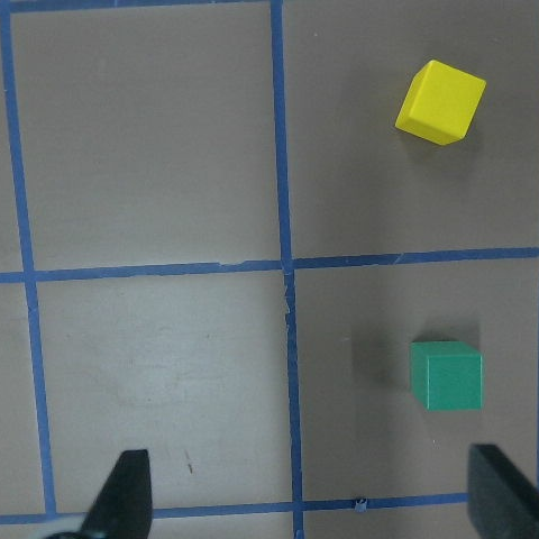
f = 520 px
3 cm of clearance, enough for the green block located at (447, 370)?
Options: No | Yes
No
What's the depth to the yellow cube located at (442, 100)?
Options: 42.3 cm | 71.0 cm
42.3 cm
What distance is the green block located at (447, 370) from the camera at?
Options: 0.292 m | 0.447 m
0.447 m
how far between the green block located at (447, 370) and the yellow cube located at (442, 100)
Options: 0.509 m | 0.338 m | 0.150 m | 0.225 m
0.225 m
